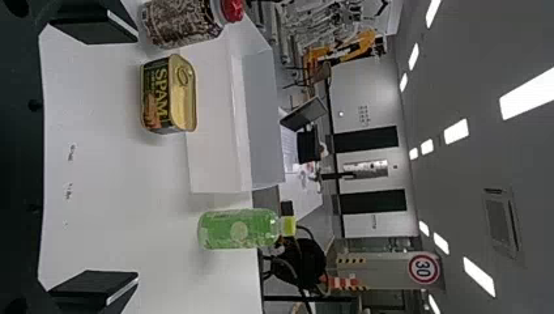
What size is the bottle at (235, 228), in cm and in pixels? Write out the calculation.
True size ~ 15.6 cm
Edge pixels: (197, 230), (294, 227)
Size in pixels = sqrt((294 - 197)**2 + (230 - 227)**2) = 97 px
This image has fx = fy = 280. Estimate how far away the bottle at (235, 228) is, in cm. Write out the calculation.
Depth = focal length * true size / size in pixels = 280 * 15.6 / 97 = 45.0 cm
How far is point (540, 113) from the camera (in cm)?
269.8
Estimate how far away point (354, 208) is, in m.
8.036
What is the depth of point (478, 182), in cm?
415.0
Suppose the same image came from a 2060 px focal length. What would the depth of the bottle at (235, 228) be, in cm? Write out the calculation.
Depth = focal length * true size / size in pixels = 2060 * 15.6 / 97 = 331.3 cm
